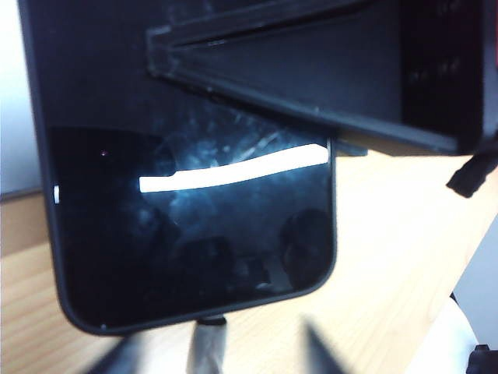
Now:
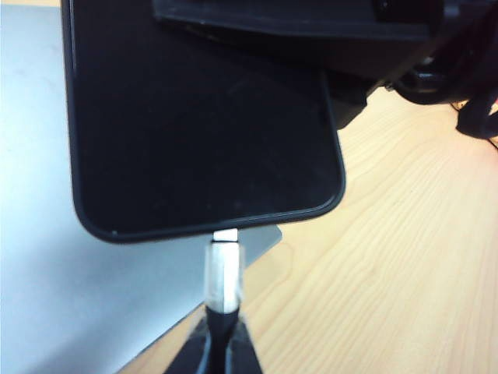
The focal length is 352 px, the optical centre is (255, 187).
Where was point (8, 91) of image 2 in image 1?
out of view
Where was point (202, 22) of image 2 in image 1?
moved
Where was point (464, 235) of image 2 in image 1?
[446, 202]
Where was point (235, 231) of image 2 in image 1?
moved
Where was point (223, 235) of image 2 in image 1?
moved
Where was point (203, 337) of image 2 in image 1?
on the gripper
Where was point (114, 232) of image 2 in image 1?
moved
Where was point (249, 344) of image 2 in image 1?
on the gripper
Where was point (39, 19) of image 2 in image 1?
out of view
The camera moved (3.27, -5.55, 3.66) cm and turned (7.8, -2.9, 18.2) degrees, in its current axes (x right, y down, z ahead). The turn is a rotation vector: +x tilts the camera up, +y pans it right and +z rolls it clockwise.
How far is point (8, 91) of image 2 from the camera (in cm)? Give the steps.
In image 1: out of view, so can't triangulate
Depth by eye ≈ 19.2 cm
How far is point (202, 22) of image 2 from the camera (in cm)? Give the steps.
In image 1: it moved, so can't triangulate
Depth by eye ≈ 10.5 cm
